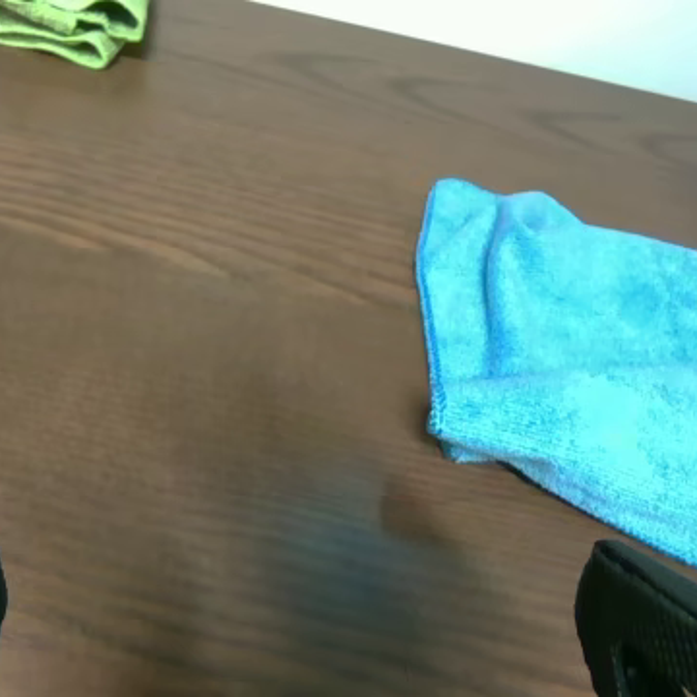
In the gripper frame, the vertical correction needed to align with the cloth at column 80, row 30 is 8.0 centimeters up.
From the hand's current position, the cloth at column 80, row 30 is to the left.
